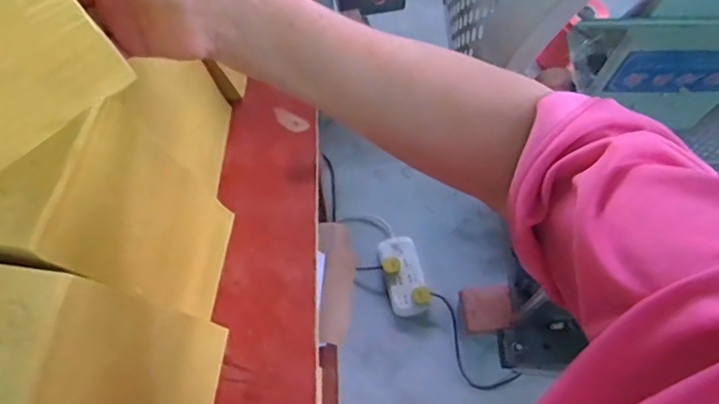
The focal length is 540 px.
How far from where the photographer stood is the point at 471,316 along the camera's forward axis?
1.23 metres

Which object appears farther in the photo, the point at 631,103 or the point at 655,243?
the point at 631,103

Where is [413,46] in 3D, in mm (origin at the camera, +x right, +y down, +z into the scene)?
(34, -99, 344)

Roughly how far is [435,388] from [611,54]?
2.805 ft

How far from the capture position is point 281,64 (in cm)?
34.0

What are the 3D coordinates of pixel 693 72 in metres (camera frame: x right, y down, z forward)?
(0.595, -0.232, 0.958)

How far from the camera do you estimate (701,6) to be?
0.80 meters

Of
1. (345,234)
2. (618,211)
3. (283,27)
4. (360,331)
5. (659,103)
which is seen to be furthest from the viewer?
(360,331)

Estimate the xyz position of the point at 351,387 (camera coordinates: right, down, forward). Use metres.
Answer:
(-0.019, 0.449, 1.301)

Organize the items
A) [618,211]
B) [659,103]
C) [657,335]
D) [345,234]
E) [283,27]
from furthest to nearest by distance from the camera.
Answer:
[659,103], [345,234], [283,27], [618,211], [657,335]

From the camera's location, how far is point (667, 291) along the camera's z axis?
24.7 cm

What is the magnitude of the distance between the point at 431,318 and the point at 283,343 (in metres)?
0.93

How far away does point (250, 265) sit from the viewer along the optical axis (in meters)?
0.54

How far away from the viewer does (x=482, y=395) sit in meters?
1.31

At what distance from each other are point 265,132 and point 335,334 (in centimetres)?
40.5

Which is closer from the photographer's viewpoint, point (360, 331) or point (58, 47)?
point (58, 47)

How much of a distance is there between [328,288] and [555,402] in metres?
0.58

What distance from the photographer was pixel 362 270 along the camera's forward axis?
1401 millimetres

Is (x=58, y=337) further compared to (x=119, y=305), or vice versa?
(x=119, y=305)

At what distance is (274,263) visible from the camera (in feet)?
1.76

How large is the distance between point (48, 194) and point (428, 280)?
1165 millimetres

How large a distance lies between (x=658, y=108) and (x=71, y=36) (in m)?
1.08

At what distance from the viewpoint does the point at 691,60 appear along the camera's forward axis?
923mm
